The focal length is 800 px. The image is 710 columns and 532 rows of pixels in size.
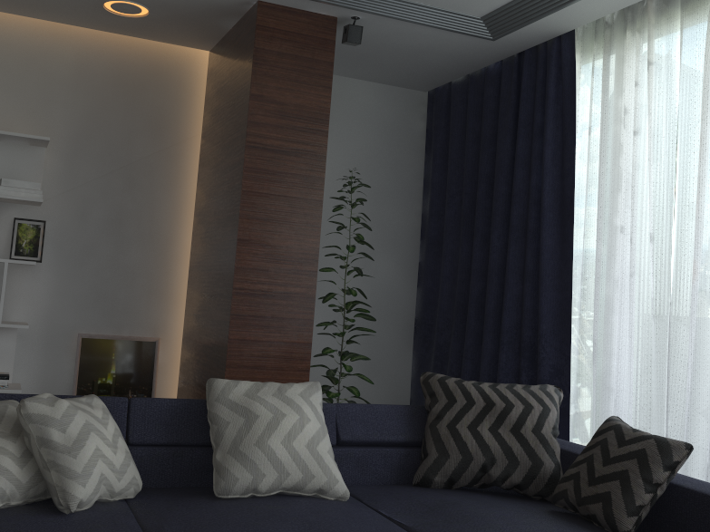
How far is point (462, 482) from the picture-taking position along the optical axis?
3.19m

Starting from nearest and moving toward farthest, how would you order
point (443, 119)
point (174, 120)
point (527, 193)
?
point (527, 193) < point (174, 120) < point (443, 119)

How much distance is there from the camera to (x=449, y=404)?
332cm

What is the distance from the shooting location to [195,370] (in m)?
4.59

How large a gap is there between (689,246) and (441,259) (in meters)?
2.04

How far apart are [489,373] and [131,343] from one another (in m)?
2.19

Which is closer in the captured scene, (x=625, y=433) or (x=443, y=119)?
(x=625, y=433)

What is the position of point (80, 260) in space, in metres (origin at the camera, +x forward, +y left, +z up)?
(4.84, 1.68, 0.03)

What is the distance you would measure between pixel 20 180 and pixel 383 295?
2.47 meters

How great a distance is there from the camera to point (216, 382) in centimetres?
297

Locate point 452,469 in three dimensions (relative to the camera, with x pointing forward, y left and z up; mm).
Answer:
(3179, -377, -787)

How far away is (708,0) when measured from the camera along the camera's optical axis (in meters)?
3.62

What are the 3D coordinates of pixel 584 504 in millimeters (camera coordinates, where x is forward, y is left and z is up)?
(2845, -783, -814)

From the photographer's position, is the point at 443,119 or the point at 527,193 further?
the point at 443,119

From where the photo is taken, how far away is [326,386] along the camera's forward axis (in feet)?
16.2

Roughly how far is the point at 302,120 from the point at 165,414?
1873 mm

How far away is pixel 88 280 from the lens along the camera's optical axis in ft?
15.9

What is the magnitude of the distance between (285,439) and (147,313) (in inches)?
95.2

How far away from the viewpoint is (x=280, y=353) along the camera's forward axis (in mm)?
4146

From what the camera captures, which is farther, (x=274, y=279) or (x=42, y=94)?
(x=42, y=94)

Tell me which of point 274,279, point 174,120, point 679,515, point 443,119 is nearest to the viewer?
point 679,515

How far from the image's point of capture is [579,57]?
4.32 metres

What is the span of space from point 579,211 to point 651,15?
104 centimetres
